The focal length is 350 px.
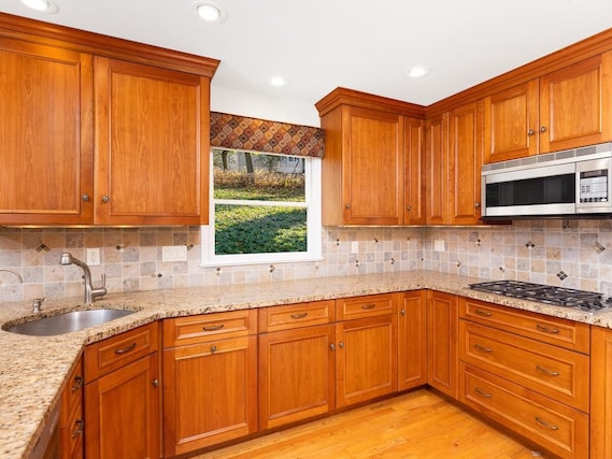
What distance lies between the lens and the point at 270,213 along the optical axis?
290 cm

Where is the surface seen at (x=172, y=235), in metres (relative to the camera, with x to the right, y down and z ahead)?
(-0.94, 0.05, 2.46)

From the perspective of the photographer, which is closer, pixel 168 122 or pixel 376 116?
pixel 168 122

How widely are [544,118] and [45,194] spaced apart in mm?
2911

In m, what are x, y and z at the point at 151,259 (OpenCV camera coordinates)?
(-1.06, 0.21, 2.40)

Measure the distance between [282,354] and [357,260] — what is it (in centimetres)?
124

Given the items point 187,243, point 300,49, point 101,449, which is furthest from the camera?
point 187,243

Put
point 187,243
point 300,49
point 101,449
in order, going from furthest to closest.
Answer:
point 187,243, point 300,49, point 101,449

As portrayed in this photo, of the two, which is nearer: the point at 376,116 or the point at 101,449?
the point at 101,449

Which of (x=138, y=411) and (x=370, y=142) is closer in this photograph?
(x=138, y=411)

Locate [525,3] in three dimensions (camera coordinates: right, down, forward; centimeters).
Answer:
(101, -104, 160)

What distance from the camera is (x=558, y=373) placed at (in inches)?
74.5

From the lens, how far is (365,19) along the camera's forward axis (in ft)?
5.71

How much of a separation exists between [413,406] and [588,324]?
134 centimetres

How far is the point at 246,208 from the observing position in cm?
281

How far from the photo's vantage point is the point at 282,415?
221cm

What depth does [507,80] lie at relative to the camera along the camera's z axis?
2356mm

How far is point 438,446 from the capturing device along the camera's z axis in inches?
83.8

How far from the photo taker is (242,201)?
2.75 meters

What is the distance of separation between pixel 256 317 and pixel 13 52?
1.87 meters

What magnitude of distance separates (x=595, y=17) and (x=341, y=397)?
2599 millimetres

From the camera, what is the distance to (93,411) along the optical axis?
1.52 metres

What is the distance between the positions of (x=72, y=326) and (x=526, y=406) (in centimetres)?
263
